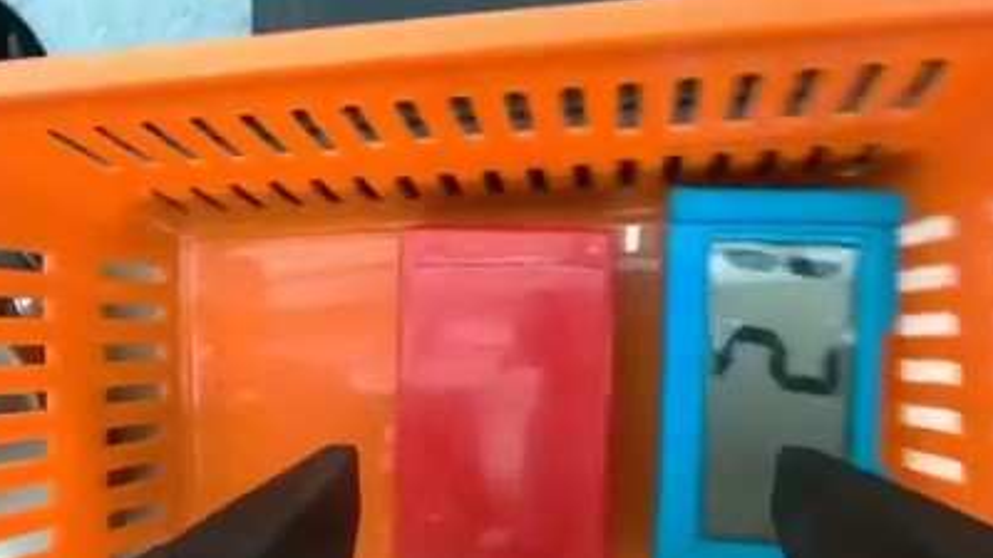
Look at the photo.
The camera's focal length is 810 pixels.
Estimate the vertical offset, in the gripper's own frame, from the end-effector axis to the red flat rectangle. Reply in plain English.
=> Should be 0.004m up.
How big is the sideways gap from the hand to the red flat rectangle, and which way? Reply in plain English.
=> Roughly 0.008m to the left for the red flat rectangle.
